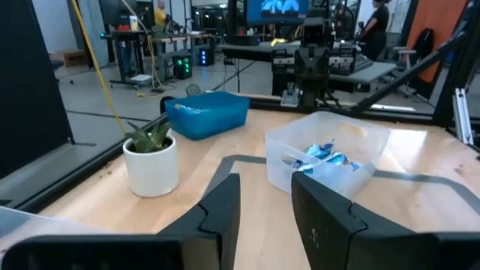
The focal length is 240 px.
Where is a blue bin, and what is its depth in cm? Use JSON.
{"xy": [212, 113], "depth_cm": 54.8}
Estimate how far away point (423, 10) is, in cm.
380.4
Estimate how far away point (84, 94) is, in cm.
366.4
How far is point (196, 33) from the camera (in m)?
4.681
